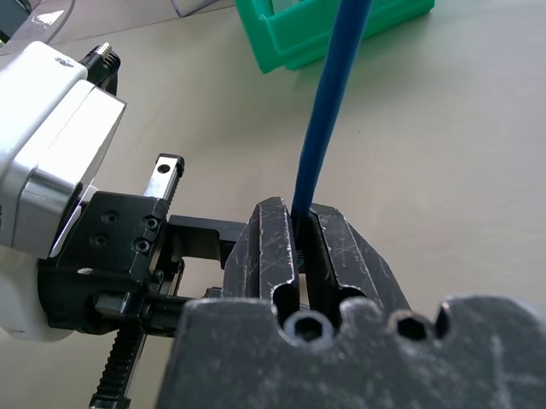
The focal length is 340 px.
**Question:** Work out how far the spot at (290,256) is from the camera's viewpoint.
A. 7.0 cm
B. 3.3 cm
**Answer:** A

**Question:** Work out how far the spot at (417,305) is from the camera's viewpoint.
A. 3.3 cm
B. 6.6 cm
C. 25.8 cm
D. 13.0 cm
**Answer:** D

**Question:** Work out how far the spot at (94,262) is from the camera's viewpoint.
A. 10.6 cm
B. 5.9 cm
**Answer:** A

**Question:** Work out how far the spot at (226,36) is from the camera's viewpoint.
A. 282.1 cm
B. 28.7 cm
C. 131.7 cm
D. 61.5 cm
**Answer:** B

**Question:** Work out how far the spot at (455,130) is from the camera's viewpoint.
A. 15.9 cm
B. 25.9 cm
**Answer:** A

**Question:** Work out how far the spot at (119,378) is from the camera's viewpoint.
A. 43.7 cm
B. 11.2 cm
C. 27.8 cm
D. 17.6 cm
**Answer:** B

